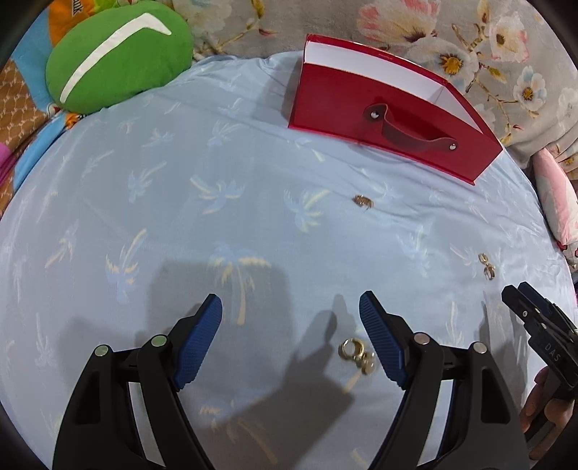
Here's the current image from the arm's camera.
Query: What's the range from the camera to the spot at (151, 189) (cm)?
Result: 17.1
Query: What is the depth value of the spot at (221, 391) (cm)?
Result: 9.9
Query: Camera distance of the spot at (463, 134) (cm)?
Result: 20.9
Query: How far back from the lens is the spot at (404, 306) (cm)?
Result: 14.4
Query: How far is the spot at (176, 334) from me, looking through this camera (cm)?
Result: 7.4
